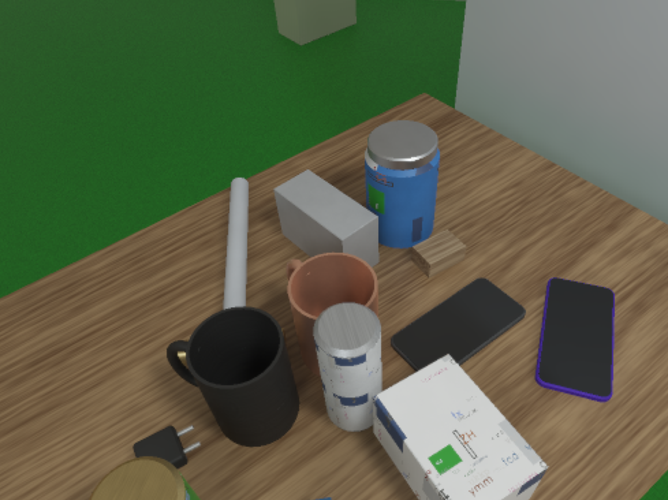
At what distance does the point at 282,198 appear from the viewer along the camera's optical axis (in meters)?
0.620

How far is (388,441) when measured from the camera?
0.445 m

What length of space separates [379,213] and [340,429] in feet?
0.819

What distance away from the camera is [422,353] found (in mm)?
528

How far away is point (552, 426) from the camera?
473mm

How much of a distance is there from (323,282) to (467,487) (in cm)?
23.8

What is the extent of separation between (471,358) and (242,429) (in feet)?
0.781

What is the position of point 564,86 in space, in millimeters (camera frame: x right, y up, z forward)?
(337, 238, 778)

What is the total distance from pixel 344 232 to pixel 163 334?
0.231 m

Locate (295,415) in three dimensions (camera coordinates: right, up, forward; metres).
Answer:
(-0.037, -0.158, 0.493)

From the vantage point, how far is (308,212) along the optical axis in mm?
590

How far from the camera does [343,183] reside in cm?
74.2

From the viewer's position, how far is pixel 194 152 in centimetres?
227.4

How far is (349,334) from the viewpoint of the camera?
1.311 ft

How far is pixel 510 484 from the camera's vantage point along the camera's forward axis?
37.4cm

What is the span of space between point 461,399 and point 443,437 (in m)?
0.037

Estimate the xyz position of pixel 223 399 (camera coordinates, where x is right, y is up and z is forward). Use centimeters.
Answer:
(-8.9, -12.1, 41.7)
